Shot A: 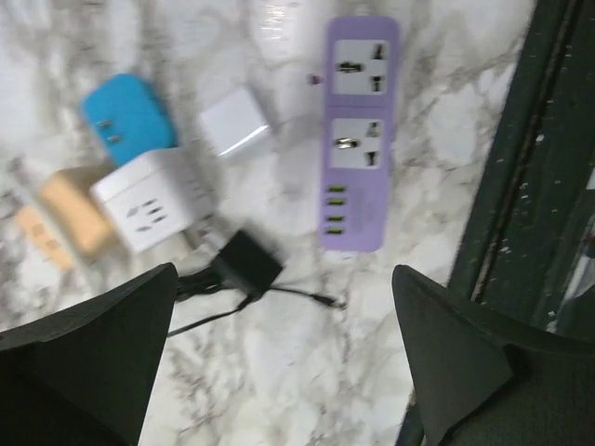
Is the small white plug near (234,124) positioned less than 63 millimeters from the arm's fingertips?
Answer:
no
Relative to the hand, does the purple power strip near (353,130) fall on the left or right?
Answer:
right
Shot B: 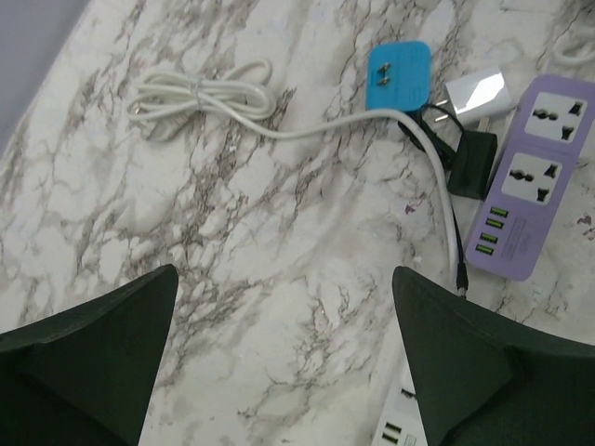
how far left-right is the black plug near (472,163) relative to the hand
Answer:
142 millimeters right
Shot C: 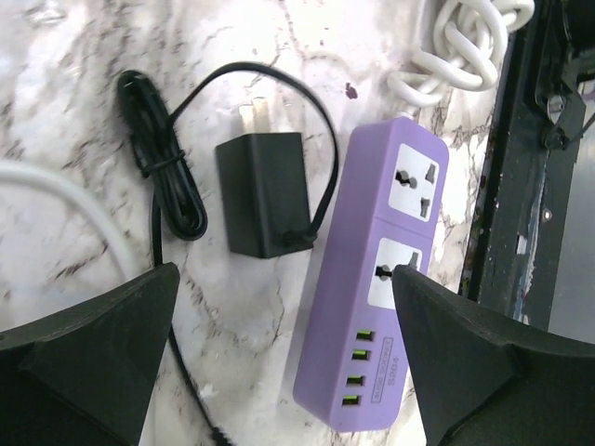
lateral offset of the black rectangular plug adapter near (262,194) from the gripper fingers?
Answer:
8 millimeters left
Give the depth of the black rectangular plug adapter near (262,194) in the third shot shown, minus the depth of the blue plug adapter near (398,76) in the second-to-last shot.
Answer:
-188 millimeters
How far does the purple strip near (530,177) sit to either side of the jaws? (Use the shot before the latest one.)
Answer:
184 millimeters right
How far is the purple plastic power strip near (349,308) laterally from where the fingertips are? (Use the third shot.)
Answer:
30 millimeters right
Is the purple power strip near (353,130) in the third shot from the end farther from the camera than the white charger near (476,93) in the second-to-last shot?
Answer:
no
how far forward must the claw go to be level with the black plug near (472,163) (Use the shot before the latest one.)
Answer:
141 millimeters
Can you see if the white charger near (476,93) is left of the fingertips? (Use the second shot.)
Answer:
no
